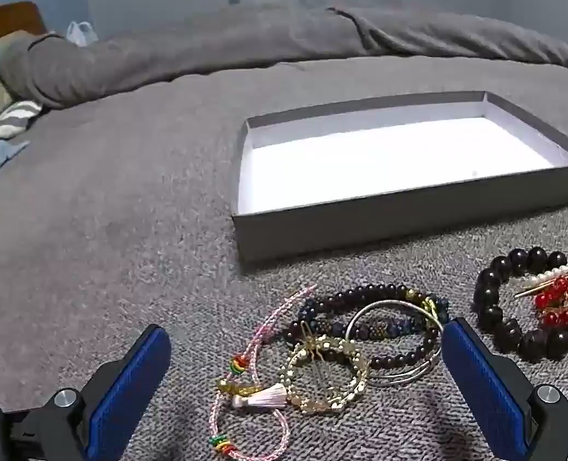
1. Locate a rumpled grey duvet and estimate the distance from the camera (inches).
<295, 35>, 27.0 inches
